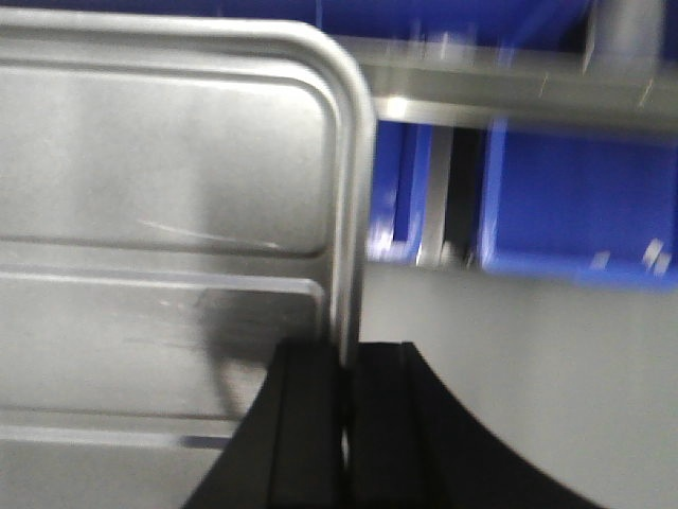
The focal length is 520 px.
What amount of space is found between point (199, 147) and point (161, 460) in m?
0.08

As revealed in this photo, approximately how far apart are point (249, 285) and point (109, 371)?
4.0 cm

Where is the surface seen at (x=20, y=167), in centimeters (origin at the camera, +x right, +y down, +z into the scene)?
(-7.0, -1.6, 11.7)

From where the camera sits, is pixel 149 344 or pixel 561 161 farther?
pixel 561 161

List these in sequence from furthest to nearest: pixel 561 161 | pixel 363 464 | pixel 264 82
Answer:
pixel 561 161, pixel 264 82, pixel 363 464

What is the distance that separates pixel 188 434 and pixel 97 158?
68 millimetres

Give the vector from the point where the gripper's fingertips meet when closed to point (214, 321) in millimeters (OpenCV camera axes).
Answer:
(-29, -11, 0)

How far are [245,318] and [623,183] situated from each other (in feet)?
2.78

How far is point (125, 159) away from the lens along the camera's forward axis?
0.384ft

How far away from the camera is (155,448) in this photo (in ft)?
0.42

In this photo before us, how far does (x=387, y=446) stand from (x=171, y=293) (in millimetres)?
60

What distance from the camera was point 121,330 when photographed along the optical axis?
0.12 m

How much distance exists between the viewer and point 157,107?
0.12 meters

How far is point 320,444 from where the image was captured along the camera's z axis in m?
0.07

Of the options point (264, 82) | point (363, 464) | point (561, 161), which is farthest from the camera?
point (561, 161)

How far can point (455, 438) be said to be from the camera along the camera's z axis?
0.255ft

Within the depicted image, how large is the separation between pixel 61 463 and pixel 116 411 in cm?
2.0

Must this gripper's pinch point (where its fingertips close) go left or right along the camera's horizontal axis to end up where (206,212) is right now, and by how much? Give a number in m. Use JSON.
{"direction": "left", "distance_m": 0.030}

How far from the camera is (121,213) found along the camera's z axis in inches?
4.66

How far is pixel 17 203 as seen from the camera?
118 mm

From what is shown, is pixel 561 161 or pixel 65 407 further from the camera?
pixel 561 161

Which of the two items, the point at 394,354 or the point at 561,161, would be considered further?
the point at 561,161

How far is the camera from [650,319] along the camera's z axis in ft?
3.02

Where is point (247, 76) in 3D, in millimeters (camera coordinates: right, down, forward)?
(-20, -35, 113)

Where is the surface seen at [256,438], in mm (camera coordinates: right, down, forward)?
(-11, 27, 72)

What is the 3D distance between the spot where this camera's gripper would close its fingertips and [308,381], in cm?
3.5

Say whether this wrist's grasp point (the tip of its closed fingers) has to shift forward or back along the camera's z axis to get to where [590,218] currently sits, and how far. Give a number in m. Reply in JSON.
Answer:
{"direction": "forward", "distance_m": 0.719}
